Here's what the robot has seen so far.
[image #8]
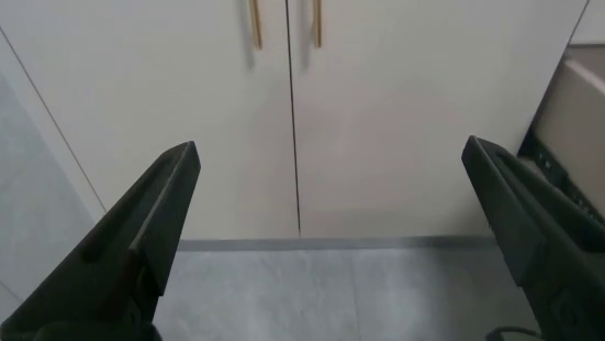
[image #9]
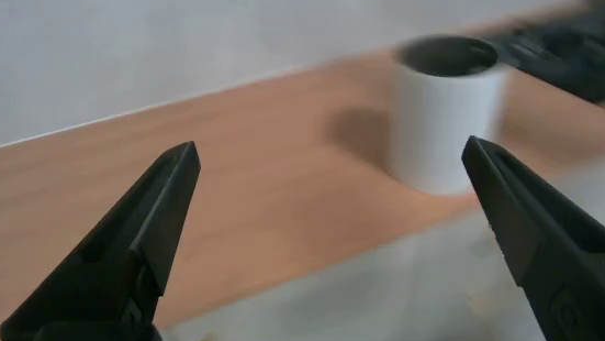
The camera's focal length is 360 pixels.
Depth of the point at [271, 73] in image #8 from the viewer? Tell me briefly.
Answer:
Around 0.558 m.
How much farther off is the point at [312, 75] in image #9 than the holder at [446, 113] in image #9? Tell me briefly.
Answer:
About 0.447 m.
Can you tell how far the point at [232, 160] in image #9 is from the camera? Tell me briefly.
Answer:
Looks like 0.675 m.
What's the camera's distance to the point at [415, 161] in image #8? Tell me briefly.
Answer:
Approximately 0.682 m.
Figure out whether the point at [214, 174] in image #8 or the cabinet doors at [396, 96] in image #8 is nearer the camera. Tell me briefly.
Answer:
The cabinet doors at [396, 96] in image #8 is closest.
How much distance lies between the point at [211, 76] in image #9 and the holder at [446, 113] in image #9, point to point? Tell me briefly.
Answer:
~0.633 m
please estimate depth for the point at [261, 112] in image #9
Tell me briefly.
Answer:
About 0.798 m from the camera.
